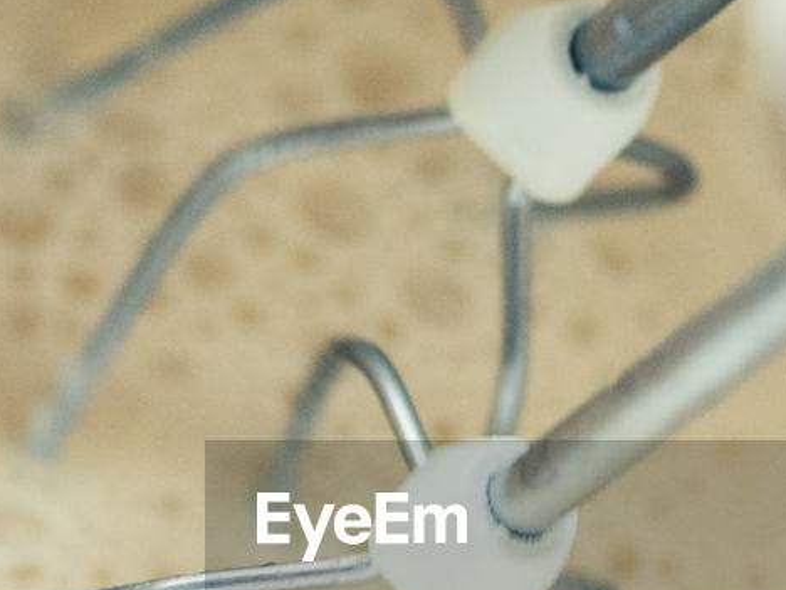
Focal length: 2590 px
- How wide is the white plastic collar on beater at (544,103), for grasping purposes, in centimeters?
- roughly 1.6 centimeters
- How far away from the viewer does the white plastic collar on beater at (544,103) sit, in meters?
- roughly 0.223 meters
